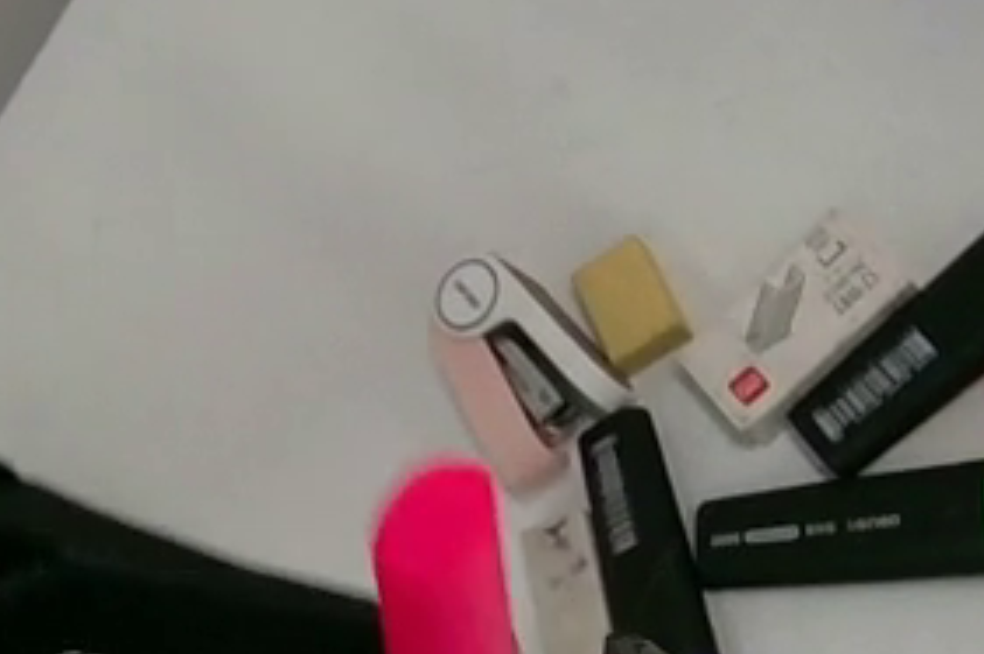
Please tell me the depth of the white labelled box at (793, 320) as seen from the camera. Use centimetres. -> 34.8
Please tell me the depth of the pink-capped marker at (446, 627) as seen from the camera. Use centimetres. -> 18.1
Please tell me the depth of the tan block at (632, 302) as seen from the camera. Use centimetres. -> 37.8
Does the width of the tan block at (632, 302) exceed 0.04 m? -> No.
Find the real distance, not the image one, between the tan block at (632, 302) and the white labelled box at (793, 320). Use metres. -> 0.048
